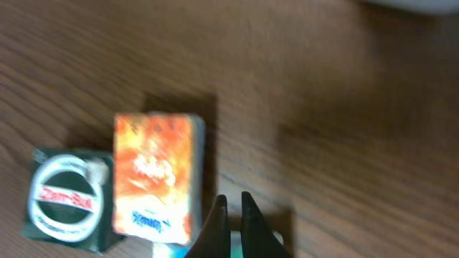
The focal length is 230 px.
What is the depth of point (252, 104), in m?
0.154
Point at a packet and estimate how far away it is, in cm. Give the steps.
Pixel: (158, 138)
Edges: (155, 240), (160, 113)
Span in pixels = √((160 − 155)² + (240 − 113)²) = 127 px
Real span ≈ 7.4 cm
Distance = focal length × real span / span in pixels = 230 × 7.4 / 127 = 13.4 cm
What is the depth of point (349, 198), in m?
0.140
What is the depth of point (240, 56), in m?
0.158
